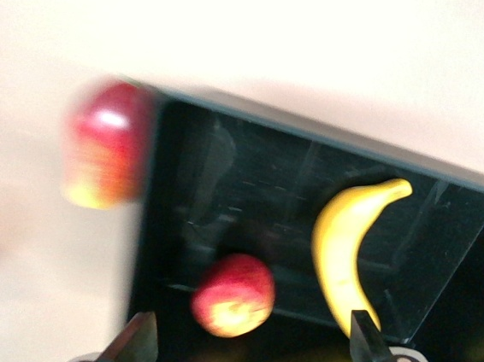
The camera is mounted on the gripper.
Question: how far is the banana located at x=343, y=223 off the gripper line vertically in the hand cam
In centimetres, please.
Answer: up by 2.2 cm

Question: What direction, left or right, puts the gripper in line with the apple located at x=234, y=295?
Answer: left

Question: how far is the banana located at x=343, y=223 off the gripper centerline, left or right (centimetres)?
Answer: right by 7.1 cm

Question: What's the approach distance from the fingertips to the apple located at x=234, y=295 (centimetres)?
Answer: around 13.3 cm

Question: Suppose you drive the end effector forward by 30 cm. Would you still come up short of the banana located at x=343, y=223?
Answer: no

